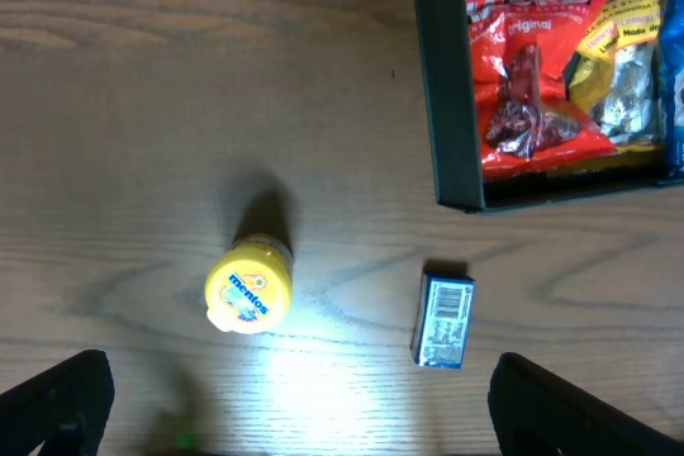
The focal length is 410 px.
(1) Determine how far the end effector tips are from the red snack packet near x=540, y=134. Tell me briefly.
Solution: Around 272 millimetres, I'd say.
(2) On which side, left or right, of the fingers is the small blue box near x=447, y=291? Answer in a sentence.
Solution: The answer is right.
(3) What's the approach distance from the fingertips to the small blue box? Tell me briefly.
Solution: 204 millimetres in the pointing direction.
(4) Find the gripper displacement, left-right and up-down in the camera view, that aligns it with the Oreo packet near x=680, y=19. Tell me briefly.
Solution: Approximately 240 millimetres right and 77 millimetres up.
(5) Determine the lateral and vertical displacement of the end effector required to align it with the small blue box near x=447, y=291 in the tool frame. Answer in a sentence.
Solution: It's 122 millimetres right and 119 millimetres down.
